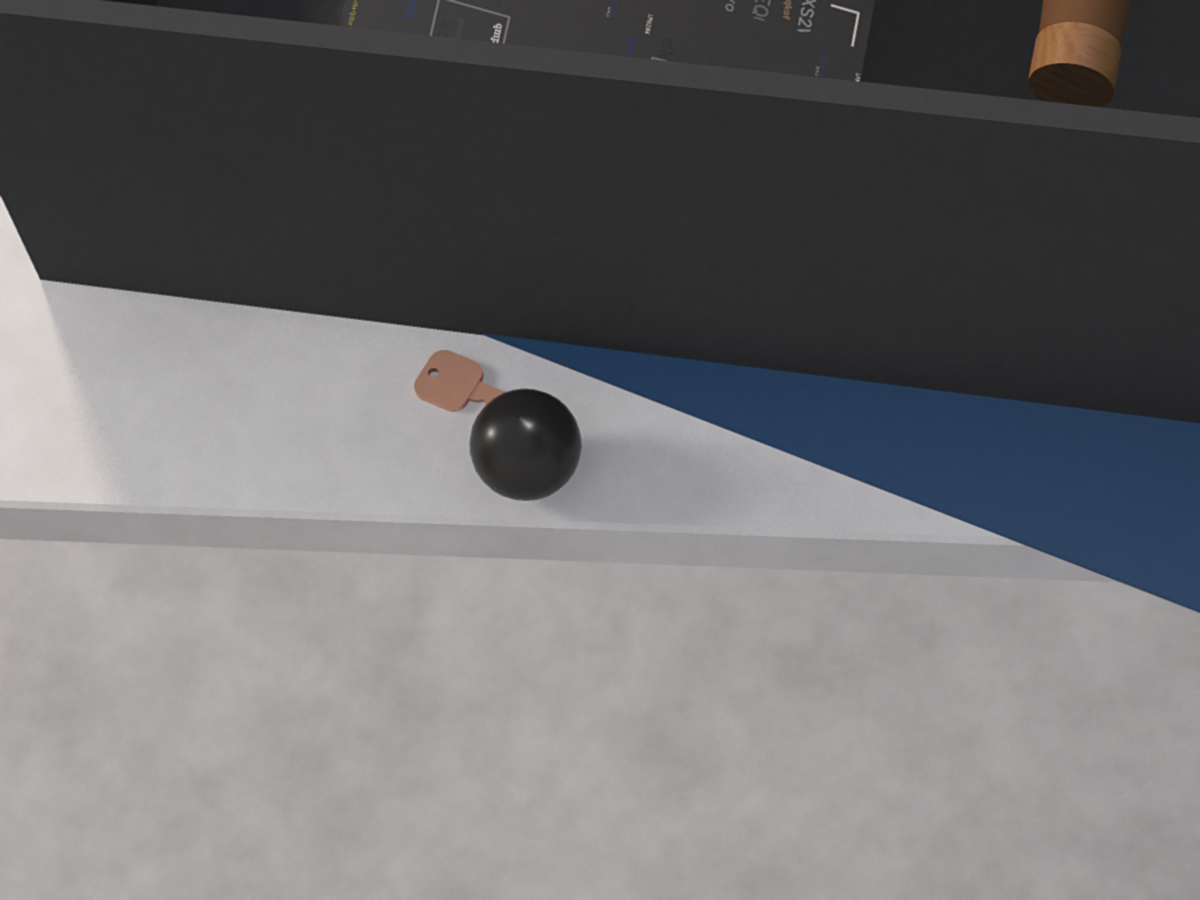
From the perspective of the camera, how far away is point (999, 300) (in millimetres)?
1116

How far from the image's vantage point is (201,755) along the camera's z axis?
6.175 feet

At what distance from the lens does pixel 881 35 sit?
4.122 feet

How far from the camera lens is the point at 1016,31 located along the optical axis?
1250 mm

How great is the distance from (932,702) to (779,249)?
77.0 cm

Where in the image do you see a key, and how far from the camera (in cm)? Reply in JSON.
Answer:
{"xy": [453, 382], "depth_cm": 119.9}

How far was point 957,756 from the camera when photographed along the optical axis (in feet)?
6.001

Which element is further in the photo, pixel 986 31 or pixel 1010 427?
pixel 986 31

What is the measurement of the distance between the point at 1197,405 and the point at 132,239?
390 millimetres

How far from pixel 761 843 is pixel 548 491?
27.56 inches

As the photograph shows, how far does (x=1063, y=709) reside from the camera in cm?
183.6

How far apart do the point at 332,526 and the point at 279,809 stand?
70.1 centimetres

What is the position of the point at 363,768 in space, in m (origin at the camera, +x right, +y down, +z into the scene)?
(-0.134, 0.181, 1.866)

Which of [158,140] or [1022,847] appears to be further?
[1022,847]

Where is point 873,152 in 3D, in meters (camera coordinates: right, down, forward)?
(0.088, -0.096, 1.056)

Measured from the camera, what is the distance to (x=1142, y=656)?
1.847 metres

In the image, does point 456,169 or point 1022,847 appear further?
point 1022,847

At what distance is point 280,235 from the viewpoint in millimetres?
1180
